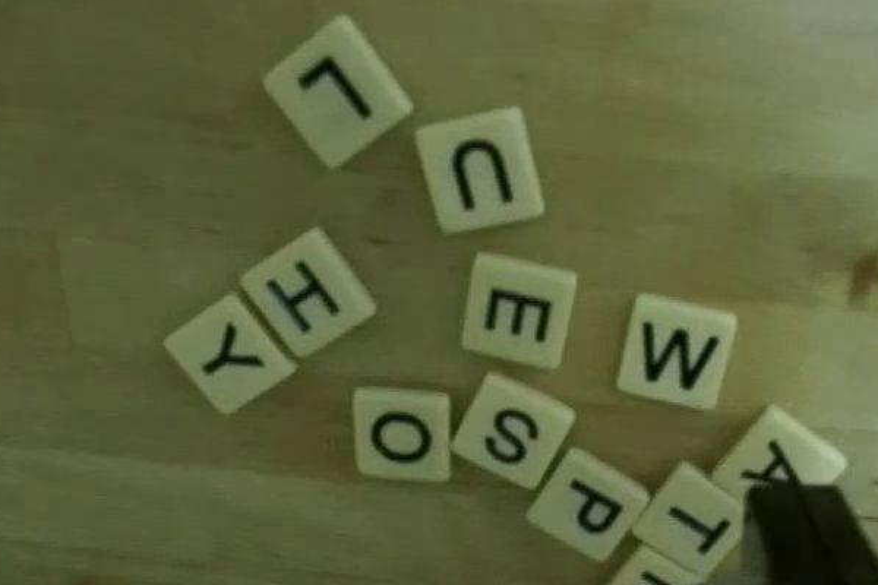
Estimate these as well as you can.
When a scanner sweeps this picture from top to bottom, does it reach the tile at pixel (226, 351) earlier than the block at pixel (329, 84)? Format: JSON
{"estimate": "no"}
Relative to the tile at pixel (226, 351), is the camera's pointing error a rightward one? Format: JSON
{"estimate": "yes"}
